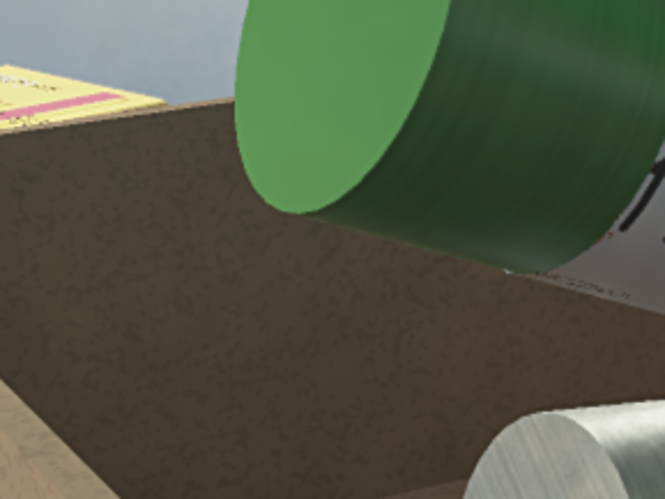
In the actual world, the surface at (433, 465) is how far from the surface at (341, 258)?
Roughly 0.069 meters
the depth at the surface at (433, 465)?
Roughly 0.619 meters
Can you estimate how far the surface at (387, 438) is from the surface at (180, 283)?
Roughly 0.078 meters
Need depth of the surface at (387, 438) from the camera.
Roughly 0.611 meters
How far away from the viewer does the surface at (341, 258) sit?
Roughly 0.593 meters
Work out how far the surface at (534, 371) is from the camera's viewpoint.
Roughly 0.626 meters
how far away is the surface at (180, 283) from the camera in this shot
Roughly 0.576 meters
